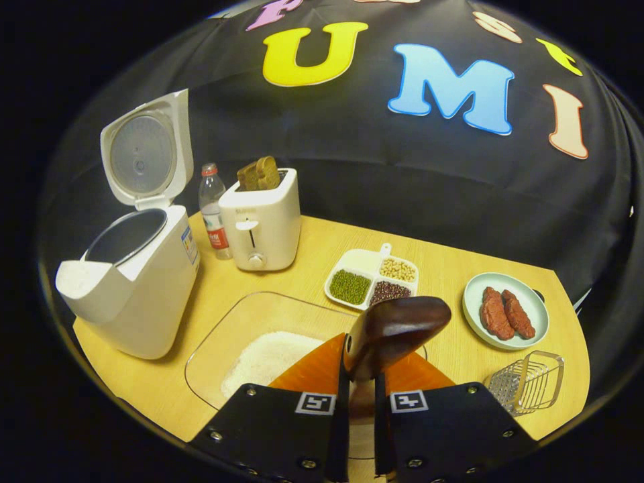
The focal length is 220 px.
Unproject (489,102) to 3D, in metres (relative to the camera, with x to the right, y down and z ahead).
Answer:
(0.412, -0.432, 0.316)

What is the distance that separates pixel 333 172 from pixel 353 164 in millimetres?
63

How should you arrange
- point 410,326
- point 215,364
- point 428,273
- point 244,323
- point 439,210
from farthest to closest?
1. point 439,210
2. point 428,273
3. point 244,323
4. point 215,364
5. point 410,326

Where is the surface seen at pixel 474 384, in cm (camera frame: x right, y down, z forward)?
(5.9, 6.8, 5.2)

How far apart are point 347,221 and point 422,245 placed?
252mm

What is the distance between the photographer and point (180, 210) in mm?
318

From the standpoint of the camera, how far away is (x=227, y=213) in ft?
1.090

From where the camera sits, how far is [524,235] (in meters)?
0.442

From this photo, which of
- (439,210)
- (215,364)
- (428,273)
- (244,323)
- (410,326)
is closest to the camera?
(410,326)

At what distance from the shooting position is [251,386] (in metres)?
0.068

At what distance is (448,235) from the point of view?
1.827 ft

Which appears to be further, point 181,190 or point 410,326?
point 181,190

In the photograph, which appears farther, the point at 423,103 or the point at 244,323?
the point at 423,103

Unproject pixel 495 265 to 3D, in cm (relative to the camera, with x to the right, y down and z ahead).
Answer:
(40.9, 6.6, 38.9)

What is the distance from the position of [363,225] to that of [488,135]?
48.4 cm

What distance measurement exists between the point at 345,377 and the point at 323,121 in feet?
1.991

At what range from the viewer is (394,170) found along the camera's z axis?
1.718 ft

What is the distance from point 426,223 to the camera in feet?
1.854

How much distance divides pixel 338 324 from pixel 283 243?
18.7cm

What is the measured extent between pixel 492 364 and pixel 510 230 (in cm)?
48.6

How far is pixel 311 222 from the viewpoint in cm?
58.1

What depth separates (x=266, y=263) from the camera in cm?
39.4

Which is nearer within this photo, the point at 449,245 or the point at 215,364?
the point at 215,364
